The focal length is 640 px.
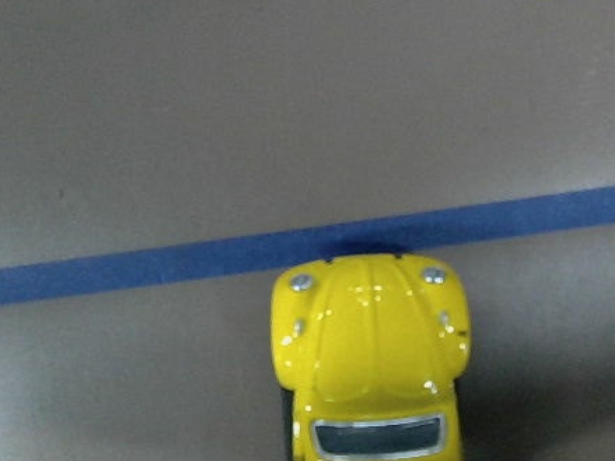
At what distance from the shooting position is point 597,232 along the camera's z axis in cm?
17.6

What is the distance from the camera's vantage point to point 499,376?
180 millimetres

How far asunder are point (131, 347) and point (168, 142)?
0.194 feet

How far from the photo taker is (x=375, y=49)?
0.578ft

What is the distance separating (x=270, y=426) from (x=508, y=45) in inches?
4.96

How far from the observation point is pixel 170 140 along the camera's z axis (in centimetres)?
18.0

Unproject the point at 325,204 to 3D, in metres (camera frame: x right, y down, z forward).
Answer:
(0.005, -0.007, 0.179)

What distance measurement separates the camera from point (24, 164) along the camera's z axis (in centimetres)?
18.3

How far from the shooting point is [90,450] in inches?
7.36

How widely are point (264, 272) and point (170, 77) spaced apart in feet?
0.194

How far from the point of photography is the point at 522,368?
179 mm

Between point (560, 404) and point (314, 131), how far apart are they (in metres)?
0.105

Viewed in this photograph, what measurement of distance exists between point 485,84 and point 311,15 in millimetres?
50

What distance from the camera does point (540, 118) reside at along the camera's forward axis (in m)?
0.175

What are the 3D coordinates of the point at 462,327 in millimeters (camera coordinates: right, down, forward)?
(37, 23, 149)

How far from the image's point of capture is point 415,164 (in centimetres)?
17.8

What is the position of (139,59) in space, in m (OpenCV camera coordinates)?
(-0.045, -0.046, 0.179)
